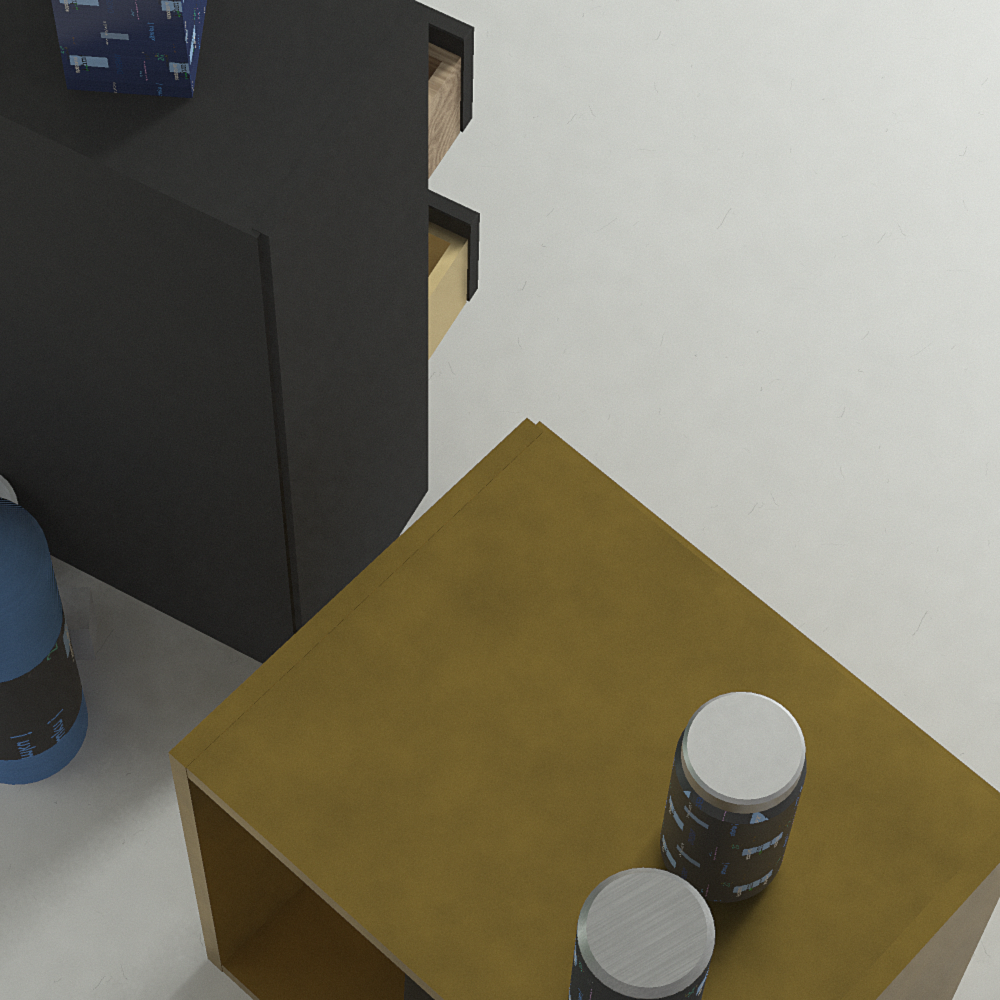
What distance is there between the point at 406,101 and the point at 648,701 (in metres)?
0.349

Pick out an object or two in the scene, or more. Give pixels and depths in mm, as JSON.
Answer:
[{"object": "jar", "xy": [733, 796], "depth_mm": 1460}]

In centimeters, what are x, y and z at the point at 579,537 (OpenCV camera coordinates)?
(4.4, 2.1, 167.6)

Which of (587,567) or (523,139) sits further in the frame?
(523,139)

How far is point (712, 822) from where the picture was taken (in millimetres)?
1482

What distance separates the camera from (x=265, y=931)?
189.0 centimetres

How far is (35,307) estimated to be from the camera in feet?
5.641

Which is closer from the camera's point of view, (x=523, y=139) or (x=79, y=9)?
(x=79, y=9)

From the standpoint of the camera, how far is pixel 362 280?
5.574 feet

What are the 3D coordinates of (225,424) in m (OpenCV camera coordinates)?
(-0.156, -0.043, 1.718)

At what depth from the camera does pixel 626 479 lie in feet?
6.771

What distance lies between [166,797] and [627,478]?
385mm

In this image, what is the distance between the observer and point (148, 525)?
6.227 feet

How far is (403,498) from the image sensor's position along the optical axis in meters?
2.004

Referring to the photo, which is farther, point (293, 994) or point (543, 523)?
point (293, 994)

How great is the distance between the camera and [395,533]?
202.7 cm

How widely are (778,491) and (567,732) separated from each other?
48.6 centimetres

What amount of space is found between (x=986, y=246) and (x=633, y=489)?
32.7 centimetres
